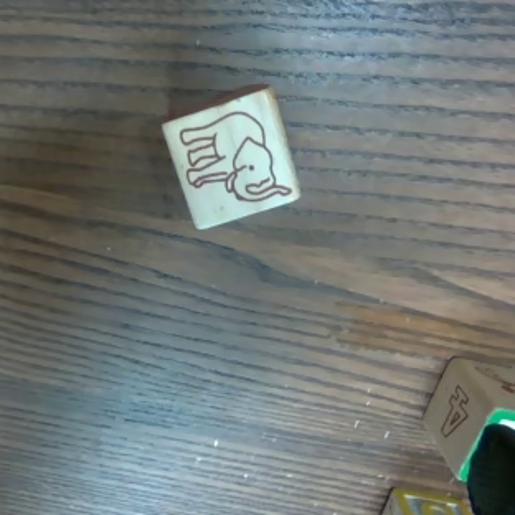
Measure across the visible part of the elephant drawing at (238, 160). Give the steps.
Physical size: about 2.2 cm
Edges: (187, 178), (268, 150)
Apparent size = sqrt((268 - 187)^2 + (178 - 150)^2) = 86 px
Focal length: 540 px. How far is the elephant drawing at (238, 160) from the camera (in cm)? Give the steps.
Depth = focal length * physical size / apparent size = 540 * 2.2 / 86 = 13.8 cm
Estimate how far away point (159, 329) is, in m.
0.190
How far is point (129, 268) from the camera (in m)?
0.183
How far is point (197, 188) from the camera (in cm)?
14.2
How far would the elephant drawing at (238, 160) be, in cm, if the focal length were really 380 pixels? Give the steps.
Depth = focal length * physical size / apparent size = 380 * 2.2 / 86 = 9.7 cm
